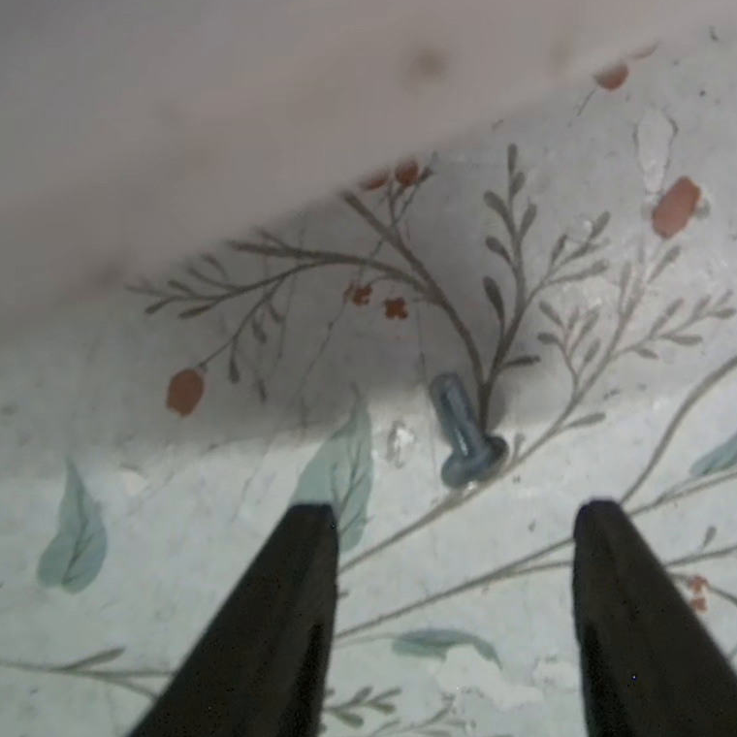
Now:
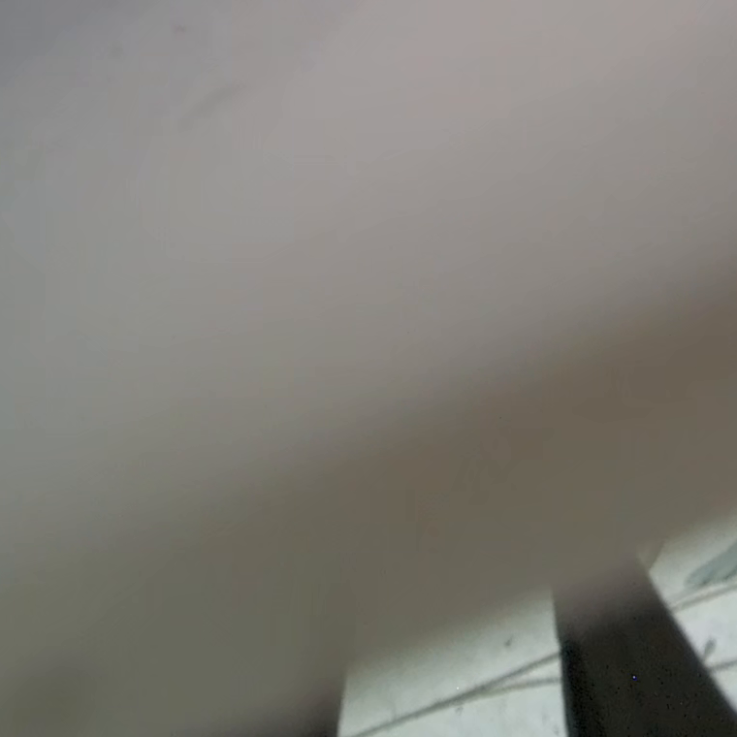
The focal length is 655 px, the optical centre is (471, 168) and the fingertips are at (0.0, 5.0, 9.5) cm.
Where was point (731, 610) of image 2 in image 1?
[730, 497]
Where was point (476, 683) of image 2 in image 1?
[501, 564]
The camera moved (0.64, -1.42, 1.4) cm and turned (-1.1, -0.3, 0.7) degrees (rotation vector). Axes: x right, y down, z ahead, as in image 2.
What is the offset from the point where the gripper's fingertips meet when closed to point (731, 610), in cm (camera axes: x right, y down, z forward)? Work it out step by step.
Same point in image 1: (730, 497)
Lens distortion: small
Without the rotation = (730, 497) rotated by (1.1, 0.3, -0.7) degrees = (735, 479)
Shift in y = 479 − 610 = -131 px
Pixels from centre = 479 − 168 = 311 px
Depth = (focal length × move down − pixels from centre × move ahead) / shift = (655 × (-1.42) − 311 × 1.4) / (-131) = (-930.1 − 435.4) / (-131) = -1365.5 / (-131) = 10.4 cm
Right of the camera ≈ 4.2 cm
Down from the camera ≈ 6.6 cm
From the fingertips = (right, down, depth) − fingertips = (4.2, 6.6, 10.4) − (0.0, 5.0, 9.5) = (4.2, 1.6, 0.9) cm
Between the fingers? no
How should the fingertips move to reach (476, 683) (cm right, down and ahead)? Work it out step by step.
Same point in image 1: (501, 564)
Lens distortion: small
Without the rotation = (501, 564) rotated by (1.1, 0.3, -0.7) degrees = (509, 547)
Shift in y = 547 − 683 = -136 px
Pixels from centre = 547 − 168 = 379 px
Depth = (focal length × move down − pixels from centre × move ahead) / shift = (655 × (-1.42) − 379 × 1.4) / (-136) = (-930.1 − 530.6) / (-136) = -1460.7 / (-136) = 10.7 cm
Right of the camera ≈ 0.1 cm
Down from the camera ≈ 7.9 cm
From the fingertips = (right, down, depth) − fingertips = (0.1, 7.9, 10.7) − (0.0, 5.0, 9.5) = (0.1, 2.9, 1.2) cm
Between the fingers? no
